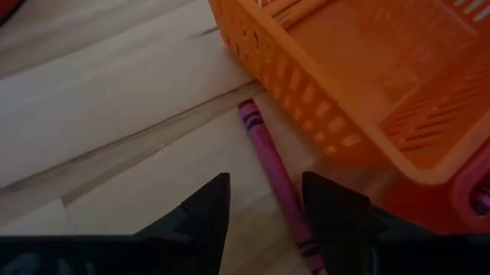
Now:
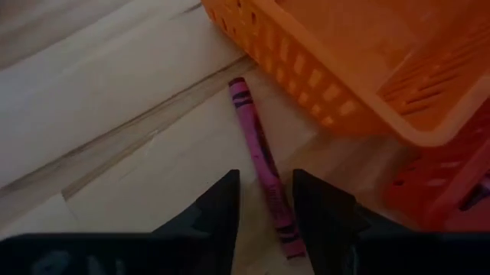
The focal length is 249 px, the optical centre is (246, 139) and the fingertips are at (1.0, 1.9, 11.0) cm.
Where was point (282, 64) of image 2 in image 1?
[290, 93]
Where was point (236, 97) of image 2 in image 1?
[247, 118]
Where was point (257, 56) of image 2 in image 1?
[266, 82]
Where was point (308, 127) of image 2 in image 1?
[311, 153]
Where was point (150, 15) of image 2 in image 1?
[168, 35]
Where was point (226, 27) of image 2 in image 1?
[239, 52]
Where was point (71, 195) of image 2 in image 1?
[71, 202]
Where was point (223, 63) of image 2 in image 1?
[233, 85]
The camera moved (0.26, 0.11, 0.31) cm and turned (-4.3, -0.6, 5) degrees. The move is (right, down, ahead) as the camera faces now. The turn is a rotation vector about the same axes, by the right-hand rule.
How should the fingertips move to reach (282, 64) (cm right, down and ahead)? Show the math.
Same point in image 1: (290, 93)
Lens distortion: small
Without the rotation = (290, 93) rotated by (4.3, 0.6, -5) degrees = (288, 69)
Disparity in x = 288 - 282 = 6 px, too small to triangulate
Estimated depth ≈ 9.4 cm
Right of the camera = (x - centre x) * depth / focal length = (282 - 246) * 9.4 / 249 = 1.4 cm
Down from the camera = (y - centre y) * depth / focal length = (64 - 139) * 9.4 / 249 = -2.8 cm
Offset = (right, down, depth) - fingertips = (1.4, -2.8, 9.4) - (1.0, 1.9, 11.0) = (0.4, -4.7, -1.6) cm
If I closed now, would that point be between the fingertips? no
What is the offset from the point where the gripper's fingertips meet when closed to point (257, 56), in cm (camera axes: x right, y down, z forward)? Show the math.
Same point in image 1: (266, 82)
Lens distortion: small
Without the rotation = (266, 82) rotated by (4.3, 0.6, -5) degrees = (263, 60)
Disparity in x = 263 - 257 = 6 px, too small to triangulate
Estimated depth ≈ 10.8 cm
Right of the camera = (x - centre x) * depth / focal length = (257 - 246) * 10.8 / 249 = 0.5 cm
Down from the camera = (y - centre y) * depth / focal length = (56 - 139) * 10.8 / 249 = -3.6 cm
Offset = (right, down, depth) - fingertips = (0.5, -3.6, 10.8) - (1.0, 1.9, 11.0) = (-0.5, -5.5, -0.2) cm
If I closed now, would that point be between the fingertips? no
